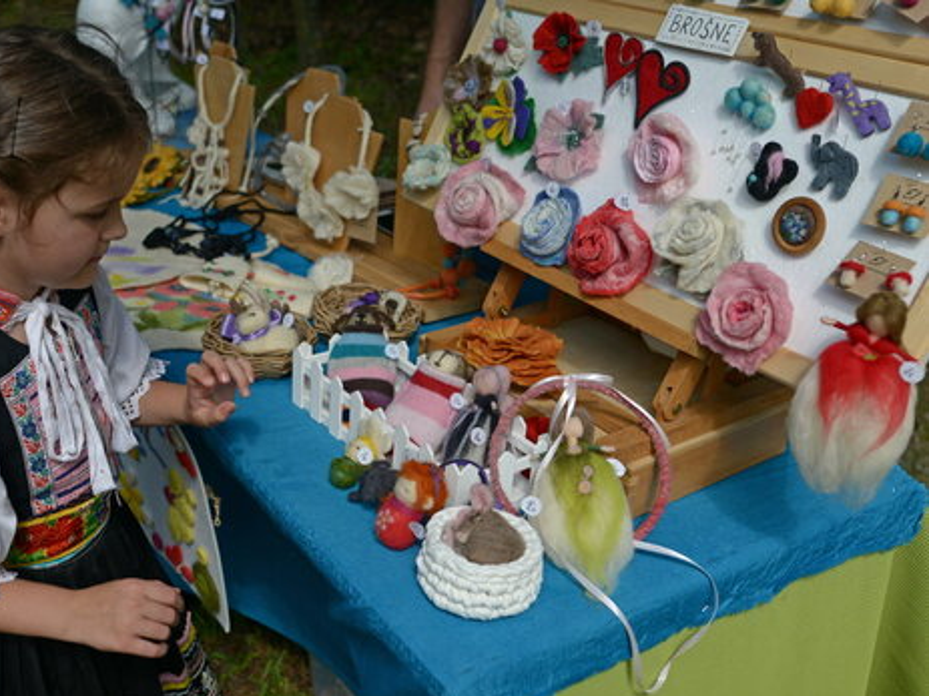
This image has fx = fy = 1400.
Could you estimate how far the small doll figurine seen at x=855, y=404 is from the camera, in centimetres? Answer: 111.8cm
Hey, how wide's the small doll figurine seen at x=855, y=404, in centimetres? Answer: 9.7cm
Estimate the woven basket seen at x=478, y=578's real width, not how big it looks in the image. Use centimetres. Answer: 10.2cm
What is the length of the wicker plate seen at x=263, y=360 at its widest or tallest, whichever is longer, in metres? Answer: 0.124m
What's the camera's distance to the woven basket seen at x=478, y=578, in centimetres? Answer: 116.4cm
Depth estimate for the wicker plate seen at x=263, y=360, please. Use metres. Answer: 1.534m
